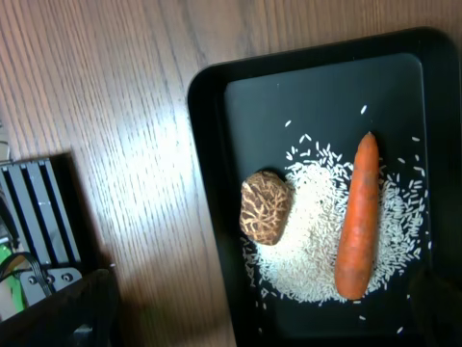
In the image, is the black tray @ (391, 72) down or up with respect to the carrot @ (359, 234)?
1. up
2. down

1. up

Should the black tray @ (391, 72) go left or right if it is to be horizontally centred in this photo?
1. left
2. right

1. left

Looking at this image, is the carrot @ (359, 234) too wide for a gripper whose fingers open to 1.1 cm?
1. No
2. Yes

2. Yes

